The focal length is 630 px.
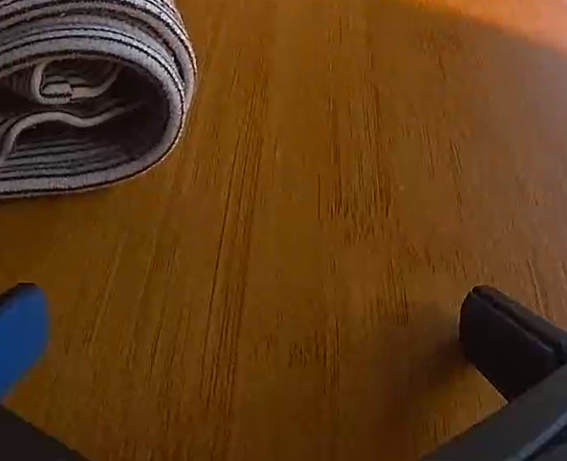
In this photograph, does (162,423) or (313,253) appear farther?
(313,253)

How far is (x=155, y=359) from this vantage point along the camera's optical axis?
0.497ft

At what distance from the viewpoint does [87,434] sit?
0.449ft

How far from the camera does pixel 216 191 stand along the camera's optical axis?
0.190 m

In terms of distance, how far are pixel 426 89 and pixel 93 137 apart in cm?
12.5

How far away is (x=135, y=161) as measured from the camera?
0.178 metres

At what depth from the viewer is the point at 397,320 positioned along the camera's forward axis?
0.162m

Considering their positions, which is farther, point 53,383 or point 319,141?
point 319,141

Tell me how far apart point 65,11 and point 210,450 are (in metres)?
0.116

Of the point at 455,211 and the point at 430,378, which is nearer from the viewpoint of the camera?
the point at 430,378

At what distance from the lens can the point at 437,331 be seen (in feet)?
0.526

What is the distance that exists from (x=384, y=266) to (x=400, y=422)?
0.047 meters

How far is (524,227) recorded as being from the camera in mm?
186

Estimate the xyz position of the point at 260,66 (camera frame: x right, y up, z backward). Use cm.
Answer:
(-0.9, 6.3, -23.6)

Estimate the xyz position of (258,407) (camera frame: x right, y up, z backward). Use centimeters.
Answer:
(-0.6, -4.2, -14.5)

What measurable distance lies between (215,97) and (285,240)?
0.070 m

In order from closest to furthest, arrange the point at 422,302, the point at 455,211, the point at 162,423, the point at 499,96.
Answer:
the point at 162,423 → the point at 422,302 → the point at 455,211 → the point at 499,96

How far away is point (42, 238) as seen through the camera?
0.572 feet

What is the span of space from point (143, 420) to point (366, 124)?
0.412 ft

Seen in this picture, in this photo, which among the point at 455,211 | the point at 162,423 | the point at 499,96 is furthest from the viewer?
the point at 499,96

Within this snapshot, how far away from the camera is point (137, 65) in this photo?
158 millimetres

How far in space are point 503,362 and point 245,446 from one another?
0.061 meters

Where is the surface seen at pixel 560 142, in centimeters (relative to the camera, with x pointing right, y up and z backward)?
(10.1, 2.9, -21.3)
